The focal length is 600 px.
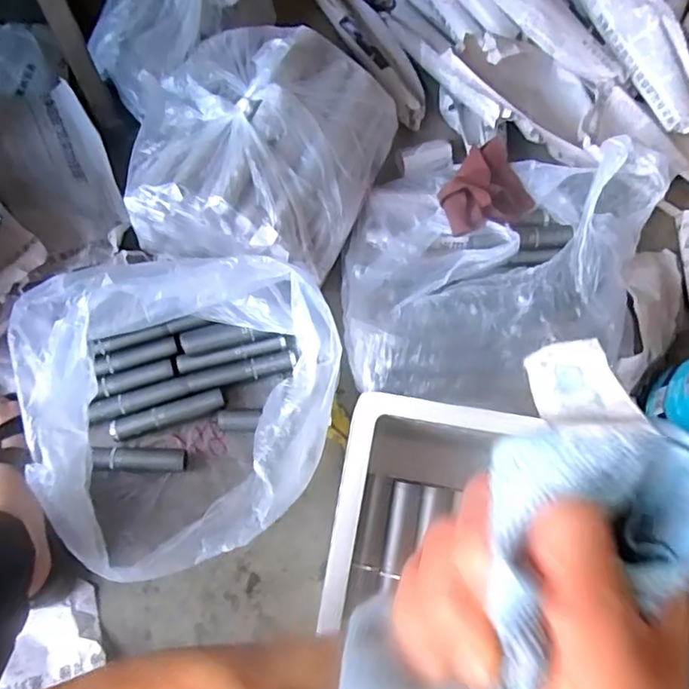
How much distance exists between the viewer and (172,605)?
642 millimetres

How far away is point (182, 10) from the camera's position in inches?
29.31

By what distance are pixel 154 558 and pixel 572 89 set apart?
805 millimetres

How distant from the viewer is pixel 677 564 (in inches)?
6.33

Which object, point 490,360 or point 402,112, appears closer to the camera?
point 490,360

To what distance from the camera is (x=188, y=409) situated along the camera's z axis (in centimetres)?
69.6

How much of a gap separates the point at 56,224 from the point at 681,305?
0.785 m

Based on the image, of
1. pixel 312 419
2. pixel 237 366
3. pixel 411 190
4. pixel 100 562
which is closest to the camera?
pixel 100 562

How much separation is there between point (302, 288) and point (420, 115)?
1.148 feet

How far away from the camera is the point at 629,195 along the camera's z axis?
0.746 meters

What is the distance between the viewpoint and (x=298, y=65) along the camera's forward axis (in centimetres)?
72.5

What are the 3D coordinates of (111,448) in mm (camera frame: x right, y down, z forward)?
(-261, 117, 672)

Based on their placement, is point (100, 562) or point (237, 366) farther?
point (237, 366)

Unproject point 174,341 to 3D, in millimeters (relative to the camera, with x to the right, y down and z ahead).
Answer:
(-203, -4, 715)

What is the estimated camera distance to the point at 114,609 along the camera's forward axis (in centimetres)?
63.9

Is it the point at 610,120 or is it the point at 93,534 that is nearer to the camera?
the point at 93,534

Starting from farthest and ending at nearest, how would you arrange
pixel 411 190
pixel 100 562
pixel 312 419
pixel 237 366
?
pixel 411 190
pixel 237 366
pixel 312 419
pixel 100 562

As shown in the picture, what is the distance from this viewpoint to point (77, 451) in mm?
564

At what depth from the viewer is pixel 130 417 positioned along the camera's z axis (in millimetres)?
687

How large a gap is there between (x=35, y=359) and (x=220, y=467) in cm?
23.0

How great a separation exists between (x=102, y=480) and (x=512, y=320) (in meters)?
0.495

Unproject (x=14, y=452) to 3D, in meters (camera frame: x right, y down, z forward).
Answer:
(-0.350, 0.115, 0.634)

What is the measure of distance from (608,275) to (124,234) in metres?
0.596
